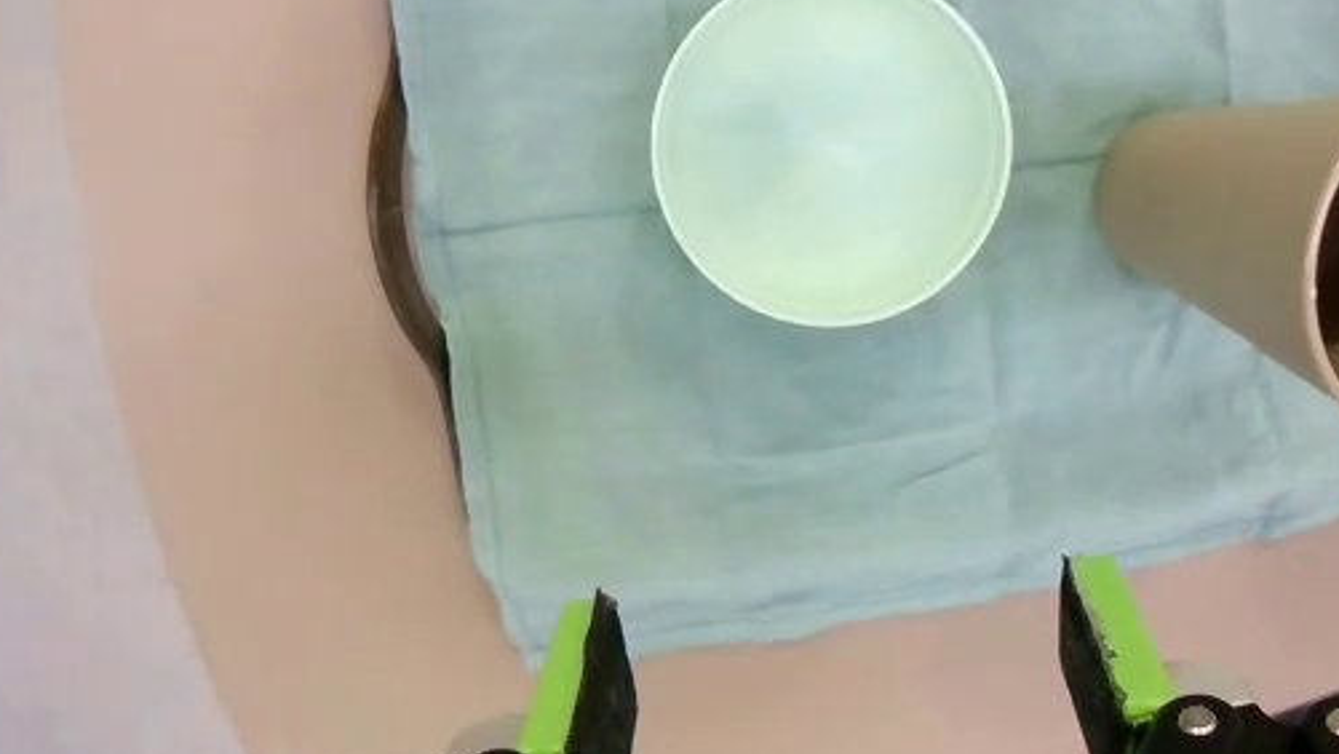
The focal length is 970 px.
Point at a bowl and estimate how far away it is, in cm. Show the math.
Location: (829, 140)
Edge pixels: (653, 145), (1011, 145)
Apparent size = 1011 - 653 = 358 px
Actual size ≈ 12.7 cm
Distance = focal length * actual size / apparent size = 970 * 12.7 / 358 = 34.4 cm
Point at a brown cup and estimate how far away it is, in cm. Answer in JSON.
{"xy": [1286, 223], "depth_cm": 22.7}
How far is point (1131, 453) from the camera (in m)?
0.400
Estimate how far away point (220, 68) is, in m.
0.319
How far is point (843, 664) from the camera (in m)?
0.412
